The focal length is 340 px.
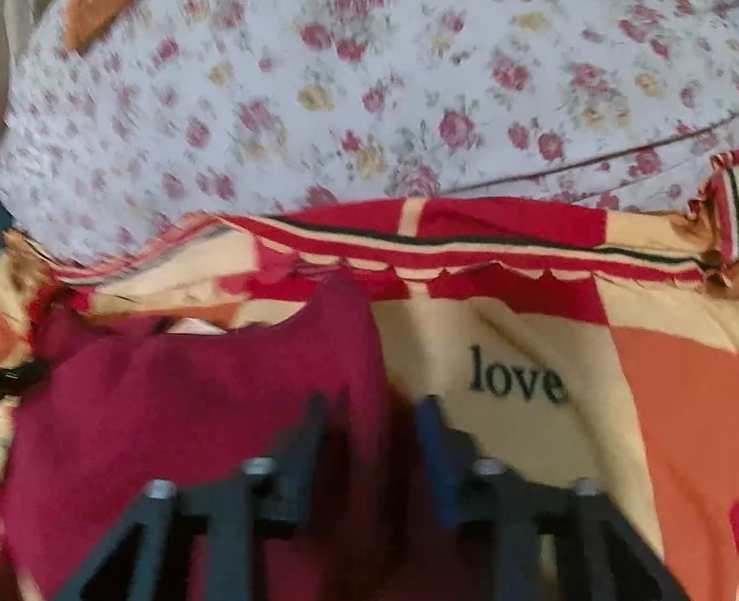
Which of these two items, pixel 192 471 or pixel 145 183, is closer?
pixel 192 471

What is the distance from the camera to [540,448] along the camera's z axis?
123 millimetres

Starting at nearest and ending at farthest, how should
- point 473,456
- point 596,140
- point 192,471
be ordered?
point 473,456 → point 192,471 → point 596,140

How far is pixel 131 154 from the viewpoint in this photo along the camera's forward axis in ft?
0.860

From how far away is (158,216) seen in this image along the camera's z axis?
0.931 feet

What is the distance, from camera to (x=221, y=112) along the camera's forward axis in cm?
22.7

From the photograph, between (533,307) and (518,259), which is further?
(518,259)

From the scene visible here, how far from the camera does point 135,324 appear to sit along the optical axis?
0.239 metres

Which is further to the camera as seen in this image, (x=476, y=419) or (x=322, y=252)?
(x=322, y=252)

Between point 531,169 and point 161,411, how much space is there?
26.3 centimetres

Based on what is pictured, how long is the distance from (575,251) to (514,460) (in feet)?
0.477

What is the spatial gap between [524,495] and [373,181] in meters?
0.212

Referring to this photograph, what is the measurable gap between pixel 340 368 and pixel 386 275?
0.102 meters

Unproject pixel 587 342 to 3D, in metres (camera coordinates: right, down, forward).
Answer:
(0.119, 0.021, 0.154)

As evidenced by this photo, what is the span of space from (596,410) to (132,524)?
7.04 inches

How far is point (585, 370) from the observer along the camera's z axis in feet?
0.461

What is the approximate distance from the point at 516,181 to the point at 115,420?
28.4 cm

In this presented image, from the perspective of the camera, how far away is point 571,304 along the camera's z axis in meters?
0.176

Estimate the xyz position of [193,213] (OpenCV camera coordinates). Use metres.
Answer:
(-0.163, -0.083, 0.272)

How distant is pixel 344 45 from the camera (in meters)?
0.191

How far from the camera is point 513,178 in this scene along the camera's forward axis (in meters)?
0.203

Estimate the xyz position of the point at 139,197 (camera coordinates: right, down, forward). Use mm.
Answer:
(-242, -112, 279)

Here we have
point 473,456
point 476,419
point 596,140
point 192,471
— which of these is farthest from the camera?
point 596,140
